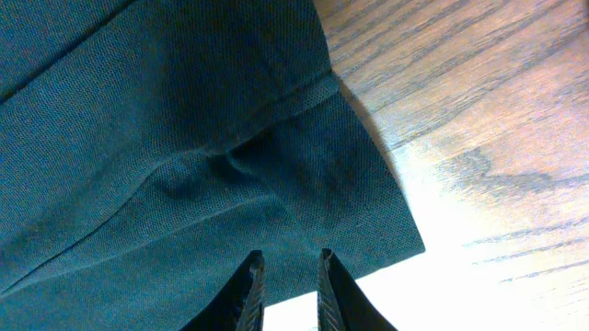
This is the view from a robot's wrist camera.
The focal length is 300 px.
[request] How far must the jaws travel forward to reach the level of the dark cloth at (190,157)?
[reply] 3.5 centimetres.
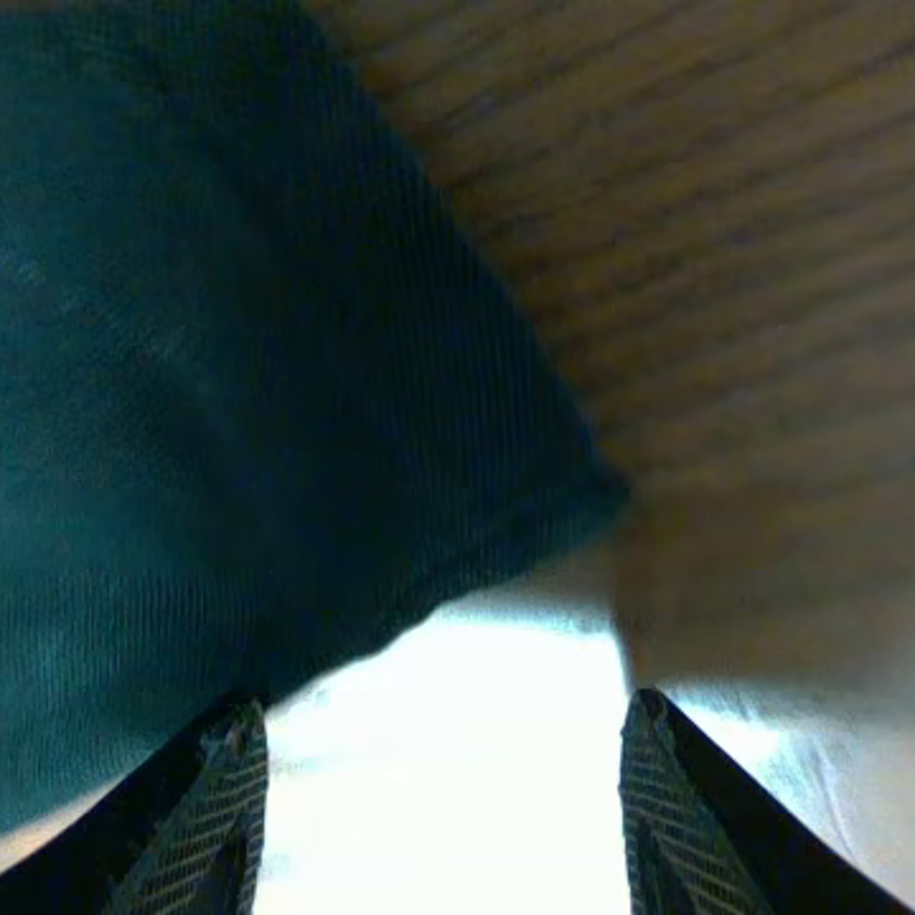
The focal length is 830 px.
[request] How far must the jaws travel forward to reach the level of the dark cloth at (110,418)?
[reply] 2.6 centimetres.
